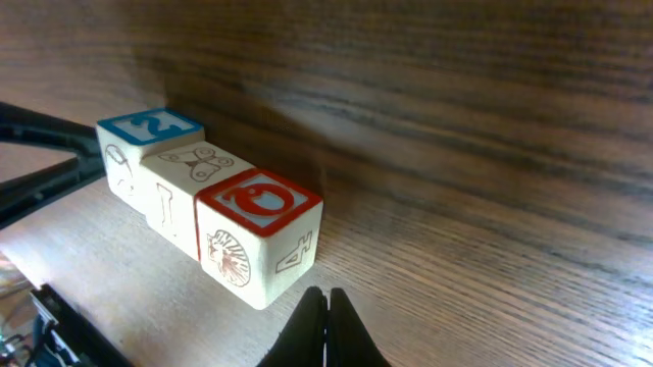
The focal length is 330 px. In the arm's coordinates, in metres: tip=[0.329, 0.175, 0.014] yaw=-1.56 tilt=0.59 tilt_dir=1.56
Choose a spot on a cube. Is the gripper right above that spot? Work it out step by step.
Cube: pixel (259, 213)
Going straight down, the gripper lands at: (361, 261)
Offset right in the picture ≈ -0.023 m
Offset up in the picture ≈ 0.021 m
Picture right, in the arm's axes = (cos(yaw), sin(yaw)) = (cos(-1.56), sin(-1.56)) = (0.011, -1.000)
Picture up, in the arm's axes = (-sin(yaw), cos(yaw)) = (1.000, 0.011)
Move = offset right × picture right + offset up × picture up = -0.023 × (0.011, -1.000) + 0.021 × (1.000, 0.011) = (0.021, 0.023) m
Goal = tip + move = (0.329, 0.175) + (0.021, 0.023) = (0.350, 0.198) m
Length of the move = √(0.021² + 0.023²) = 0.031 m
Lined up (within 0.02 m)? 0.031 ≥ 0.02, so no
